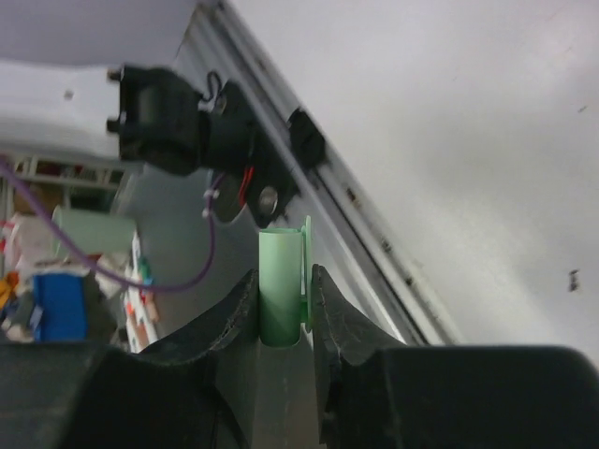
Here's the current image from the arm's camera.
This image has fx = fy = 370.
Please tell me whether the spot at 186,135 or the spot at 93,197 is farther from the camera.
Looks like the spot at 93,197.
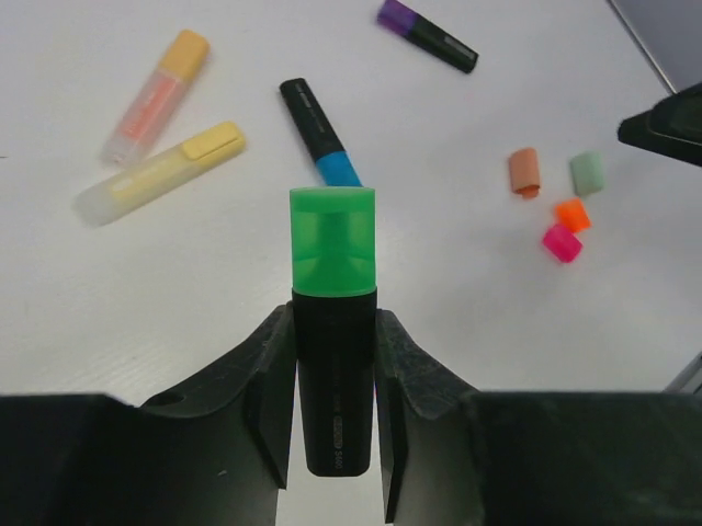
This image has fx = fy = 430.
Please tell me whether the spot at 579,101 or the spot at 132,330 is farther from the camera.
Looks like the spot at 579,101.
